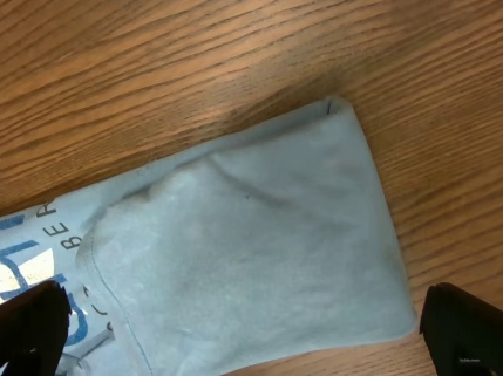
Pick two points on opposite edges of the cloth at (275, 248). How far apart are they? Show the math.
True span: about 18.1 cm
Endpoints: (103, 304), (387, 212)
Apparent span = sqrt((387 - 103)^2 + (304 - 212)^2) = 299 px
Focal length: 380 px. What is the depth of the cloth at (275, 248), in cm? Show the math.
Distance = focal length * true span / apparent span = 380 * 18.1 / 299 = 23.0 cm
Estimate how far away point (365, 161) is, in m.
0.208
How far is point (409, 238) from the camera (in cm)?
24.3
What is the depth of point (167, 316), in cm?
23.3
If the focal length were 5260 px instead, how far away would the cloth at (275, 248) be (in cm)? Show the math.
Distance = focal length * true span / apparent span = 5260 * 18.1 / 299 = 318.4 cm
